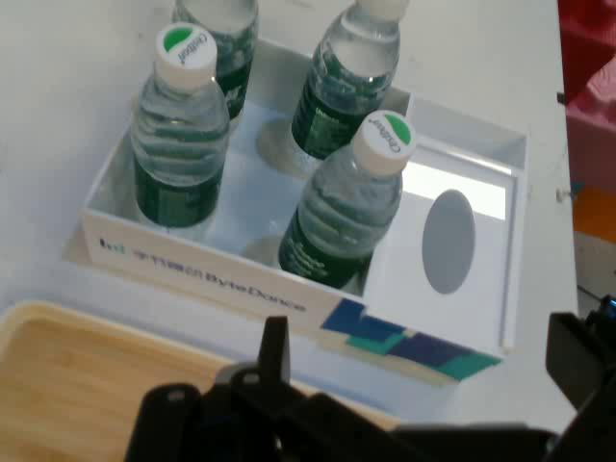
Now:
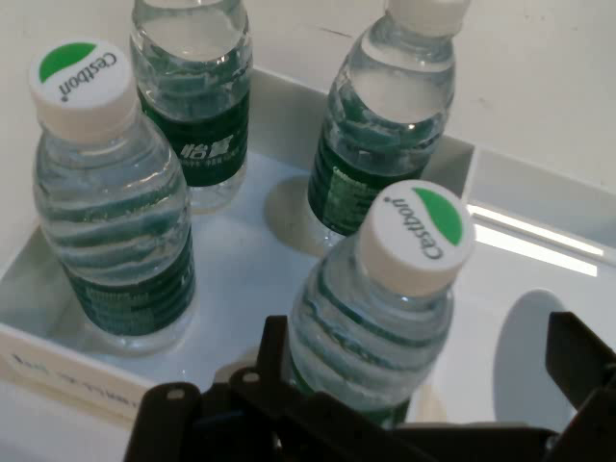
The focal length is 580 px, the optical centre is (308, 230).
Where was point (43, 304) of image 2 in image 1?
[112, 208]
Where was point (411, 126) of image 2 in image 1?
[371, 79]
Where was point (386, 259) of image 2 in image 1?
[370, 153]
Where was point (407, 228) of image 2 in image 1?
[382, 136]
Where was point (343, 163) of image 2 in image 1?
[323, 105]
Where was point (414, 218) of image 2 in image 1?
[385, 130]
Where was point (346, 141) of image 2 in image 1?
[327, 89]
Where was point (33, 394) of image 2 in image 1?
[103, 274]
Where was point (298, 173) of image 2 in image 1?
[279, 116]
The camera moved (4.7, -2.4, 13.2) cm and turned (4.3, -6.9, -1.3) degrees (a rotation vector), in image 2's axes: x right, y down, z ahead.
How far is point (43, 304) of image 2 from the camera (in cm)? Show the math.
In image 1: (112, 208)
Lens distortion: small
Without the rotation = (112, 208) rotated by (-4.3, 6.9, 1.3) degrees = (187, 248)
Disparity in x = 187 - 43 = 144 px
Pixels from centre = 187 - 308 = -121 px
Depth = (focal length * move right - pixels from centre * move ahead) / disparity = (580 * 4.7 - (-121) * 13.2) / 144 = (2726 - (-1597.2)) / 144 = 4323.2 / 144 = 30.0 cm
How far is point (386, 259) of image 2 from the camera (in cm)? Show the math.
In image 1: (370, 153)
Lens distortion: small
Without the rotation = (370, 153) rotated by (-4.3, 6.9, 1.3) degrees = (443, 198)
Disparity in y = 198 - 259 = -61 px
Pixels from centre = 198 - 230 = -32 px
Depth = (focal length * move down - pixels from centre * move ahead) / disparity = (580 * (-2.4) - (-32) * 13.2) / (-61) = (-1392 - (-422.4)) / (-61) = -969.6 / (-61) = 15.9 cm
